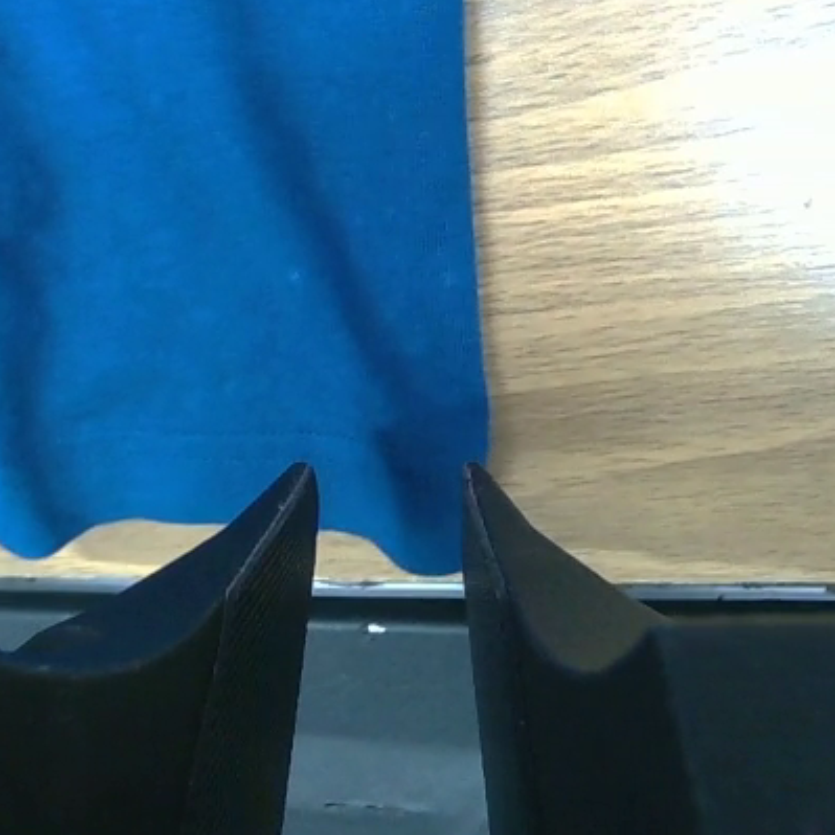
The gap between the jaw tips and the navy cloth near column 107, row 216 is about 7.7 centimetres.
